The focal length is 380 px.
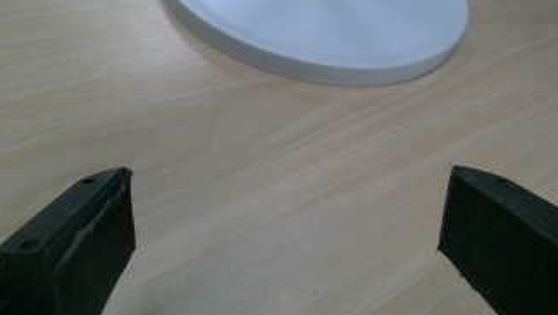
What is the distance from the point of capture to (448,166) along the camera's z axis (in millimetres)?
186

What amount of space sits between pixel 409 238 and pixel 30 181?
0.155m

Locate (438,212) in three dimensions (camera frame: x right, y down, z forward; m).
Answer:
(0.069, 0.024, 0.169)

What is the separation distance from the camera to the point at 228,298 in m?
0.130

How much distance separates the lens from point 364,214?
161 millimetres

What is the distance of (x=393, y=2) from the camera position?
0.246m

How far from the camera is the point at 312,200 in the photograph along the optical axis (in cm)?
16.0

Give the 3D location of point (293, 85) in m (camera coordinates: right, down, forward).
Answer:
(0.007, -0.038, 0.199)

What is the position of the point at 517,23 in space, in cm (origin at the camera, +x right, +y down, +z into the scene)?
(17.0, -9.6, 28.0)

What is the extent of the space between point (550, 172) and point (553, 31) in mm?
142

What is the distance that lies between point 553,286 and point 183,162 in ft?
0.425

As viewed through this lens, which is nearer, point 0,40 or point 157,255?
point 157,255

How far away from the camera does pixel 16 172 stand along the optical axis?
0.142 metres

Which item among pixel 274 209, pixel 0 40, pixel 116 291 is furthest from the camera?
pixel 0 40

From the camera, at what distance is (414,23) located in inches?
9.28

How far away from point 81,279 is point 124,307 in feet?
0.208

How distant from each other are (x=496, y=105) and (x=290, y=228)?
148 millimetres

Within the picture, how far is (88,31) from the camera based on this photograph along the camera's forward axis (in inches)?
7.76

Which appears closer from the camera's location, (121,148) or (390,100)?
(121,148)

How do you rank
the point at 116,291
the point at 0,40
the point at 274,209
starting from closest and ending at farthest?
the point at 116,291 → the point at 274,209 → the point at 0,40

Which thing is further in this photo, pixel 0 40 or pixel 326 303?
pixel 0 40

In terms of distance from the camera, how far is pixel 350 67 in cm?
19.8

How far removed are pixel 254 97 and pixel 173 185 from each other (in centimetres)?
6.4
